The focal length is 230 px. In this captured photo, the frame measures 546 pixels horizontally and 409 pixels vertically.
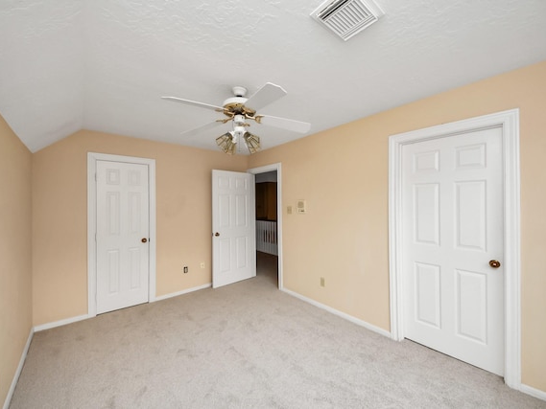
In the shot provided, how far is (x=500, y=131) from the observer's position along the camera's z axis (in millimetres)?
1846

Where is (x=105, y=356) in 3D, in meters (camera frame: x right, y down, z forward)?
(-1.55, 1.41, 2.16)

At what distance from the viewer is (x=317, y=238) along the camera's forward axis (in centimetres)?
321

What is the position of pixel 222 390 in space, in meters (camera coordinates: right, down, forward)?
(-0.38, 1.40, 1.76)

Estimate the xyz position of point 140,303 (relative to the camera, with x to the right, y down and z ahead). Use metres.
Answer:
(-1.87, 1.40, 3.31)

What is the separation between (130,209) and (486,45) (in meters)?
3.90

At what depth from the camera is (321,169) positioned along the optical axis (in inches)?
123

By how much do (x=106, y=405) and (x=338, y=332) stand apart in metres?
2.07

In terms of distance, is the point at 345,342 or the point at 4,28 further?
the point at 345,342

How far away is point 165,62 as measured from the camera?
1.56m

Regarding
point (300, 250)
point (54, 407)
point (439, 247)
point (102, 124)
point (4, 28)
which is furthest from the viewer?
point (300, 250)

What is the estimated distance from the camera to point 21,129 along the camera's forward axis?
202 centimetres

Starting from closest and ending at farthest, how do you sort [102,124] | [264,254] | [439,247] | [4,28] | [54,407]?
1. [4,28]
2. [54,407]
3. [439,247]
4. [102,124]
5. [264,254]

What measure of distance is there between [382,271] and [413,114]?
5.29ft

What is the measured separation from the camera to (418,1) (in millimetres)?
1119

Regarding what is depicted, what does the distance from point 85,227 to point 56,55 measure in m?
2.25

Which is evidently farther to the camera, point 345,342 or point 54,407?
point 345,342

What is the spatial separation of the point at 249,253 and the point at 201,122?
2553 mm

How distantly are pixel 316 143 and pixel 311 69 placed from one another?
1.57 m

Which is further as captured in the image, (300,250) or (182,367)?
(300,250)

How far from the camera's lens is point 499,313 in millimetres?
1875

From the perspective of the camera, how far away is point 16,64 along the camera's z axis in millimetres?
1253

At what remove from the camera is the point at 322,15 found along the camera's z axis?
1.17 m
